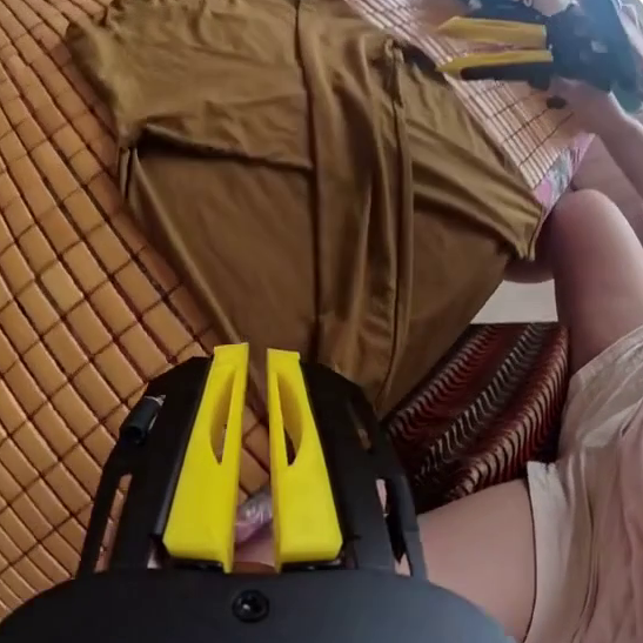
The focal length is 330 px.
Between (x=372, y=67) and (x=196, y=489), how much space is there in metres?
0.422

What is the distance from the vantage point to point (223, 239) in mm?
245

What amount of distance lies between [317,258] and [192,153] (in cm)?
13.8

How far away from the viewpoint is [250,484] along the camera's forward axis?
0.233 metres

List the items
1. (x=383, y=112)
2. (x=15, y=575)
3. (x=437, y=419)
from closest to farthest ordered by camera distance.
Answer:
(x=15, y=575) → (x=383, y=112) → (x=437, y=419)

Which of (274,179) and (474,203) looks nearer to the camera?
(274,179)

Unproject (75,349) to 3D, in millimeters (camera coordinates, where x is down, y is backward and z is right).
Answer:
(18, -196, -177)

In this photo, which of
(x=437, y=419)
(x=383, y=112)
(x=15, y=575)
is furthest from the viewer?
(x=437, y=419)

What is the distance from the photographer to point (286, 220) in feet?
0.877

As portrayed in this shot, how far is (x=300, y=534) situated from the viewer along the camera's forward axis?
6.0 centimetres

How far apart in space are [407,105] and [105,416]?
1.384ft

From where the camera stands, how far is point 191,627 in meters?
0.036

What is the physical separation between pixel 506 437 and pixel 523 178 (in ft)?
1.140

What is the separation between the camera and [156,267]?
22.5cm

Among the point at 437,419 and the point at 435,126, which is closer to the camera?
the point at 435,126

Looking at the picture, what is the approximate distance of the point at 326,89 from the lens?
285mm

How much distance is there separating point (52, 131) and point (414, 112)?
36.5 cm

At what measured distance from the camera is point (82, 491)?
0.183 m

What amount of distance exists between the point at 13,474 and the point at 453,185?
1.611 feet

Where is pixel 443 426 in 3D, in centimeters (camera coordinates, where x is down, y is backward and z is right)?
(14.1, -43.4, 17.3)

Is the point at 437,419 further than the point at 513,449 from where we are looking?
Yes

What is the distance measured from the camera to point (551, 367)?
39.4 cm

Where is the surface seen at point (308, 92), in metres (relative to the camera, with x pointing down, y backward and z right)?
(-0.224, -0.282, -0.004)
